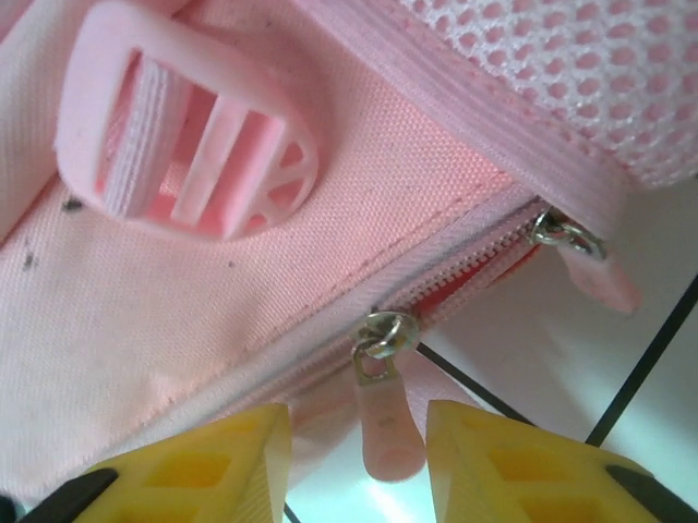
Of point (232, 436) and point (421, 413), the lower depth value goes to point (232, 436).
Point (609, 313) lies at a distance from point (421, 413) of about 77 mm.
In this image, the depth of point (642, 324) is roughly 135 mm.
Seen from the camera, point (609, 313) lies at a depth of 141 mm.
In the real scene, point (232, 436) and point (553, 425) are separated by 115 mm, point to point.
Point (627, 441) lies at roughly 132 mm from the camera.
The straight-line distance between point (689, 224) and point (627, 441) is 70 mm.
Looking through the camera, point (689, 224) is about 134 mm away.
